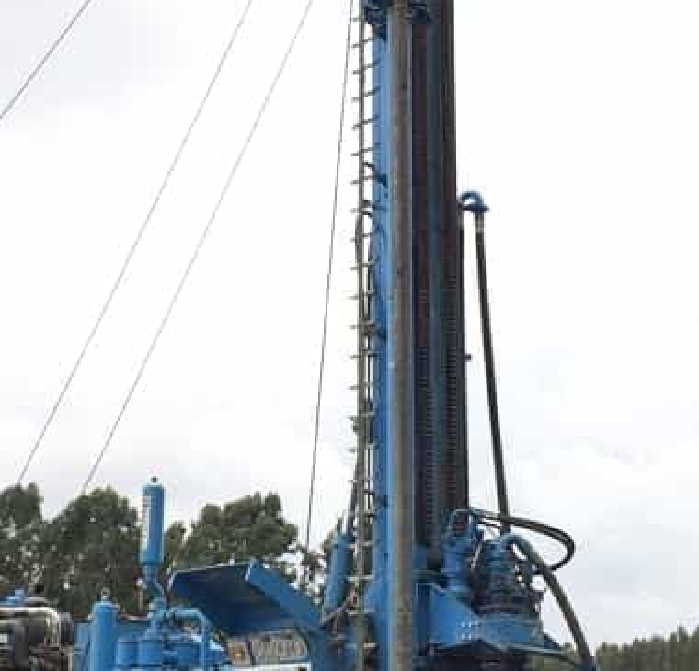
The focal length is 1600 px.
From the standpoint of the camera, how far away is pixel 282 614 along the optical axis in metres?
12.9

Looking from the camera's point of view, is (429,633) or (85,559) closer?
(429,633)

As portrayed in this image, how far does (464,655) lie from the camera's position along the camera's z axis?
41.9 feet

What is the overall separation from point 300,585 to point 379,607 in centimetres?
117

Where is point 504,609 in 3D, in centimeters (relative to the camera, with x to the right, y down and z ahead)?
(122, 215, 1265)

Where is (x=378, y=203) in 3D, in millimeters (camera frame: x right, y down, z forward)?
(246, -1151, 13888)

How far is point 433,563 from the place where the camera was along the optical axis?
43.3 ft

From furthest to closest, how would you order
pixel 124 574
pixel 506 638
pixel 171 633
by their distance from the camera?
pixel 124 574 → pixel 171 633 → pixel 506 638

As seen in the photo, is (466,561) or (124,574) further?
(124,574)

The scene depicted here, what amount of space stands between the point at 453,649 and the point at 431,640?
200 mm

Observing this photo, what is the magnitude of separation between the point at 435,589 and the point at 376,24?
16.7 feet

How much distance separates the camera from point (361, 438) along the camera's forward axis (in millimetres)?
13436

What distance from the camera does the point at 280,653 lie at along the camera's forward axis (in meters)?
12.9

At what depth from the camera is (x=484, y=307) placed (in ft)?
46.5

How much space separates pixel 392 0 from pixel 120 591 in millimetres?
33589

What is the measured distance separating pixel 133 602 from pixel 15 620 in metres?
29.1

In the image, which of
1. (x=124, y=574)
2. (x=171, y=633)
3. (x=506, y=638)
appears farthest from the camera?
(x=124, y=574)

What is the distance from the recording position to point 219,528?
48548 mm

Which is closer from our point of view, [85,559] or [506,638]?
[506,638]

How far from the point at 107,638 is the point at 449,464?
11.8ft

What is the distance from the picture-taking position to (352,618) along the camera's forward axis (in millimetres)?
12975

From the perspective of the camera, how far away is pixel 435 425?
13.6m

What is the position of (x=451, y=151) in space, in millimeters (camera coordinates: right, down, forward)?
(909, -1643, 14290)
